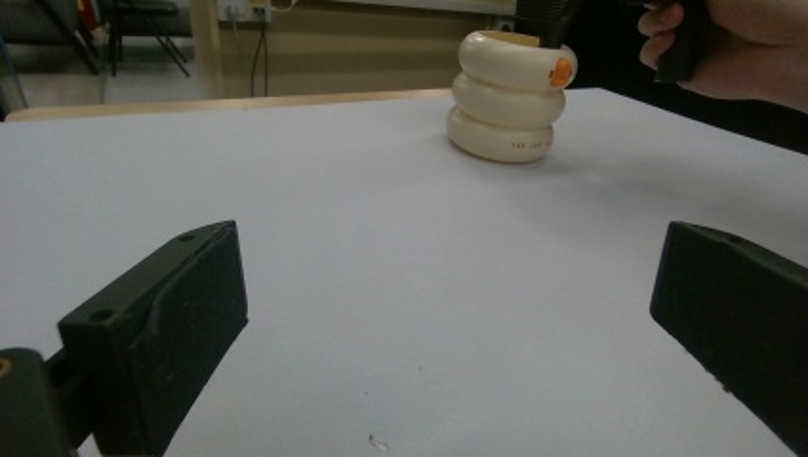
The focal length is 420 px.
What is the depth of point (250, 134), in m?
0.36
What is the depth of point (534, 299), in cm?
22.3
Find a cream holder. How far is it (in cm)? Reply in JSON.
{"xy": [515, 79], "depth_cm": 33.4}
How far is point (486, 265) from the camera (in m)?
0.24
